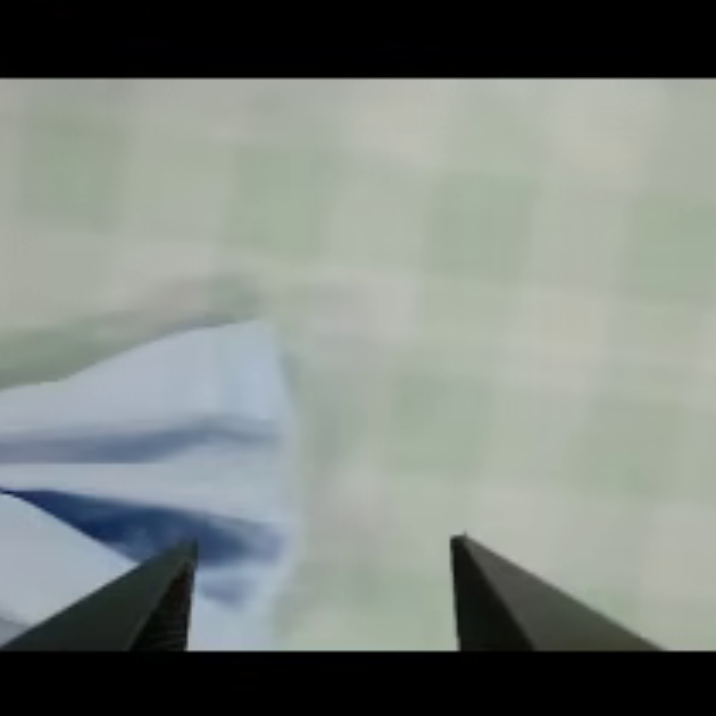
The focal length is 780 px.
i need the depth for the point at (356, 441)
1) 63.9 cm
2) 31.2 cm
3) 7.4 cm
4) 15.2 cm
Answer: 2
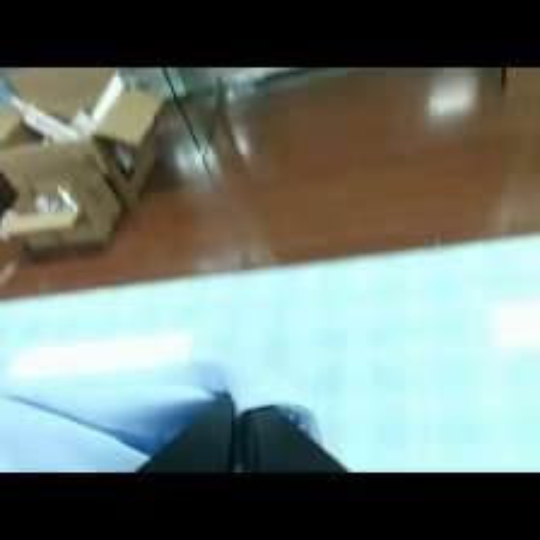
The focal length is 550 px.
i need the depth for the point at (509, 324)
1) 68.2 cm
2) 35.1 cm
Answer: 1
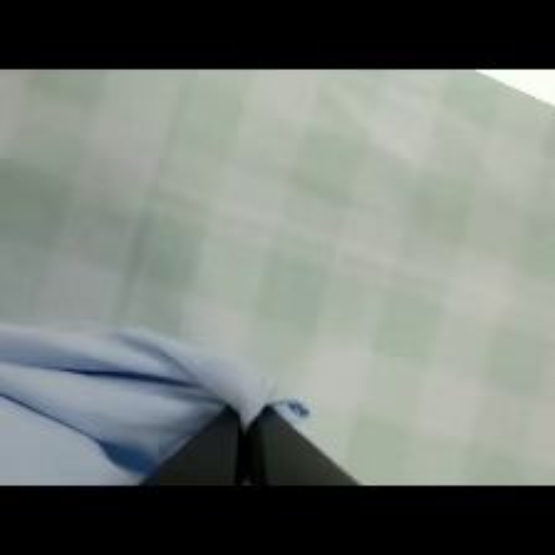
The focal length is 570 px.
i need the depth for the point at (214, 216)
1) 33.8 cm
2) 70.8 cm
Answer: 1
